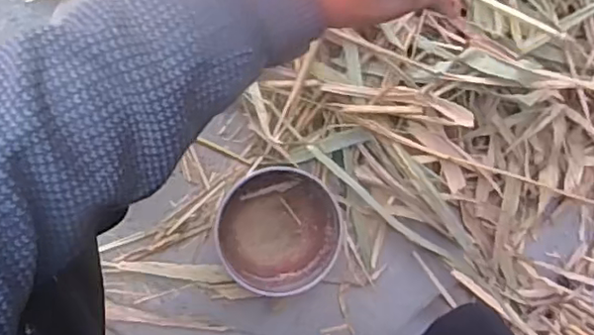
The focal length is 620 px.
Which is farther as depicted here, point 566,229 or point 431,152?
point 566,229

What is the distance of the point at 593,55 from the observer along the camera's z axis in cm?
77.9

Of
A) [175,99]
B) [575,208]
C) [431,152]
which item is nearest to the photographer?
[175,99]

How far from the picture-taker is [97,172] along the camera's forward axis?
0.965 ft

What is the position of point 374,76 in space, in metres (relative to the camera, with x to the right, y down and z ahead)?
(0.101, -0.118, 0.805)

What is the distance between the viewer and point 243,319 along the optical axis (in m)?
0.856

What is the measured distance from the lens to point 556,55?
2.571ft

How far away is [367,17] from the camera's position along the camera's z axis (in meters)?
0.345

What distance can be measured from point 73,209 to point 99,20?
0.091 metres

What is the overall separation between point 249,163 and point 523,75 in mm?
369

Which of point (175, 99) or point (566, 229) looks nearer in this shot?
point (175, 99)

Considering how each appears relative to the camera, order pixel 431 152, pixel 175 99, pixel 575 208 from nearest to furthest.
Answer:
pixel 175 99 < pixel 431 152 < pixel 575 208

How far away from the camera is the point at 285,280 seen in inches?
32.11

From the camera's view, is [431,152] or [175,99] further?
[431,152]

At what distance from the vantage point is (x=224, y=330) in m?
0.842

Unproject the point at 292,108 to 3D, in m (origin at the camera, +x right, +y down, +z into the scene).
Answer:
(-0.006, -0.077, 0.803)

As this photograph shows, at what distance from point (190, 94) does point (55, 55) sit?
0.211 feet

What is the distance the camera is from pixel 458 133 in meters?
0.845

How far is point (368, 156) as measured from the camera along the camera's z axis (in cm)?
83.6

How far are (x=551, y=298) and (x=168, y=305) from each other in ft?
1.757

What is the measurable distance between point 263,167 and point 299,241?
11.1cm

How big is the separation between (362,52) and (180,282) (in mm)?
393

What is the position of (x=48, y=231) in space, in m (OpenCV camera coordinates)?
(-0.119, 0.030, 0.294)
